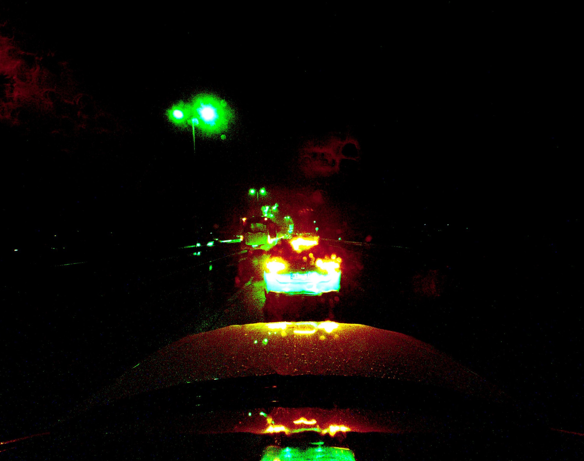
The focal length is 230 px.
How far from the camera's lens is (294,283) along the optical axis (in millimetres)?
4736

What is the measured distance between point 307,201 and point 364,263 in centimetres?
804

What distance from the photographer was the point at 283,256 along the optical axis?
4.85 metres

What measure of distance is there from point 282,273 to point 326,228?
237ft

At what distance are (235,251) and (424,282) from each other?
57.6ft

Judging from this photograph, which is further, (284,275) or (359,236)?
(359,236)

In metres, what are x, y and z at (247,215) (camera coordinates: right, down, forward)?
(-3.59, -1.19, 18.81)

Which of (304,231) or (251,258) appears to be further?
(251,258)

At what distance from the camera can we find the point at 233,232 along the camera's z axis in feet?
226

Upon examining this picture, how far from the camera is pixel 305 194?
15.6 ft

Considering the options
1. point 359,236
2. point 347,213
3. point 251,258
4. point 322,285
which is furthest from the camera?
point 347,213

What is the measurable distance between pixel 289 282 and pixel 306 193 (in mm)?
1812

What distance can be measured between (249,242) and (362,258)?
9013 millimetres

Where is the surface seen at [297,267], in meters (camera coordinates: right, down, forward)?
(0.11, 0.75, 4.76)

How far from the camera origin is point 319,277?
475cm

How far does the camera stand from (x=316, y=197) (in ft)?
16.2

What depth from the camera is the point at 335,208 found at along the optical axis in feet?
162

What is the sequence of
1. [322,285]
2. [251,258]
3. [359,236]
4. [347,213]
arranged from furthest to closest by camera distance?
[347,213], [359,236], [251,258], [322,285]

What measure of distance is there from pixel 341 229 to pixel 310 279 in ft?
146

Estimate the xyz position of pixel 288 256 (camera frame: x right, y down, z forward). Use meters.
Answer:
(-0.07, 0.54, 4.85)

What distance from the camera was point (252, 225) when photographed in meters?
18.8

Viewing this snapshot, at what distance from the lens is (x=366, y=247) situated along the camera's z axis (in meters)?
20.6
